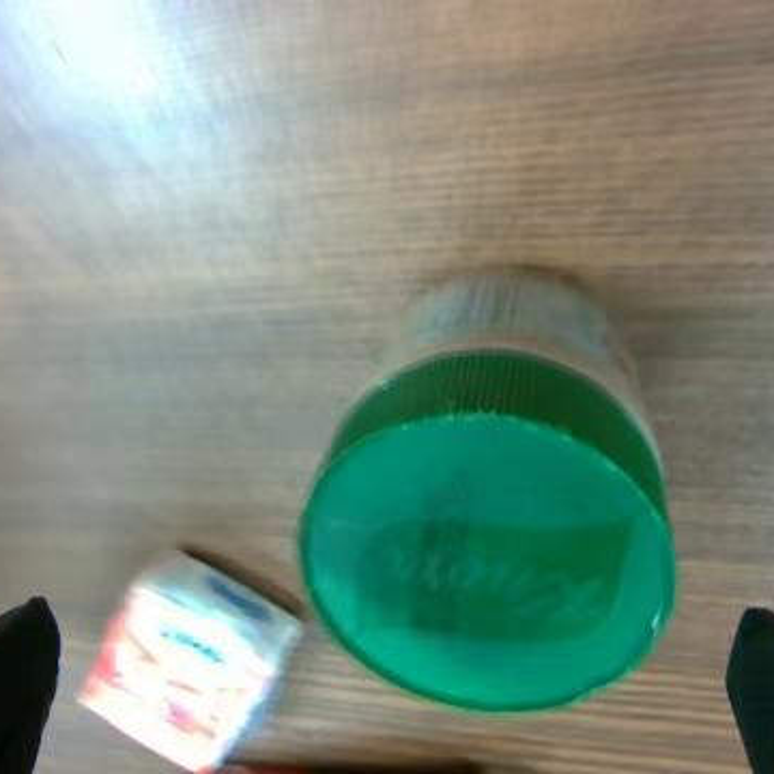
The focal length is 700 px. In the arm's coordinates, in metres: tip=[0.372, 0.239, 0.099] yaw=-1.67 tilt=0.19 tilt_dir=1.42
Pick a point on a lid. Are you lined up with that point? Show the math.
Lid: pixel (489, 555)
Where the gripper would land: (422, 528)
Gap right in the picture ≈ 0.011 m
Gap up in the picture ≈ -0.004 m
Picture right, in the arm's axes = (cos(yaw), sin(yaw)) = (cos(-1.67), sin(-1.67)) = (-0.099, -0.995)
Picture up, in the arm's axes = (-sin(yaw), cos(yaw)) = (0.995, -0.099)
Move = gap right × picture right + gap up × picture up = 0.011 × (-0.099, -0.995) + (-0.004) × (0.995, -0.099) = (-0.005, -0.011) m
New position = tip + move = (0.372, 0.239) + (-0.005, -0.011) = (0.367, 0.228) m
Distance to move = √((-0.005)² + (-0.011)²) = 0.012 m
Lined up (within 0.02 m)? 0.012 < 0.02, so yes
